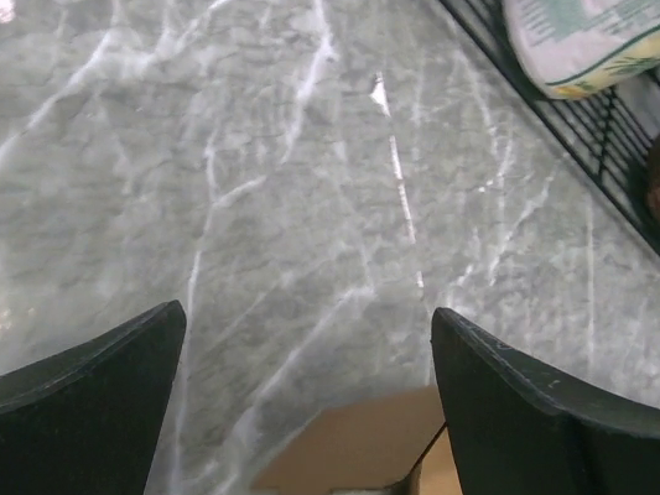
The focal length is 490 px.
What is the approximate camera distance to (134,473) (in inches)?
4.41

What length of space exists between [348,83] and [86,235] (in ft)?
0.512

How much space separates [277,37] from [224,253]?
4.49 inches

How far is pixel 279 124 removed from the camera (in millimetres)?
231

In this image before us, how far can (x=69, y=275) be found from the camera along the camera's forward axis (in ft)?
0.553

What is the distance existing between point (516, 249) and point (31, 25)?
0.283 metres

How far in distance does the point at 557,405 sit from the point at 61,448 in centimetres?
8.4

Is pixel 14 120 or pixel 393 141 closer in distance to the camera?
pixel 14 120

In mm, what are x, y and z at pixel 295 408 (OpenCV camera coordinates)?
(-15, 70, 207)

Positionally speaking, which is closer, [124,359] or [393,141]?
[124,359]

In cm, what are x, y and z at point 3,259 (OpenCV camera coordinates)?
(-10.9, 0.4, 15.8)

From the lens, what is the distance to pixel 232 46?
0.225 m

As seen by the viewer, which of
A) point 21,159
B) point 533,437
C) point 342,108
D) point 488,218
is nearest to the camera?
point 533,437

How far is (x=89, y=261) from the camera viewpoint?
17.3cm

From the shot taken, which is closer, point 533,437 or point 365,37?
point 533,437

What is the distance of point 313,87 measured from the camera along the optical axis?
9.74 inches

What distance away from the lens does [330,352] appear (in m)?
0.222

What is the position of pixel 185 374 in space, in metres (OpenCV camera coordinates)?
(-0.056, 0.049, 0.184)

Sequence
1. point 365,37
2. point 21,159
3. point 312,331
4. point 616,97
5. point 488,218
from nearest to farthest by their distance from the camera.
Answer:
point 21,159, point 312,331, point 365,37, point 488,218, point 616,97

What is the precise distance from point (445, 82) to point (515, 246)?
0.115 meters

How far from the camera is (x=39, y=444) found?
75mm

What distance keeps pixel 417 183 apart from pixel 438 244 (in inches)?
1.43

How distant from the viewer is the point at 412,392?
0.797 ft
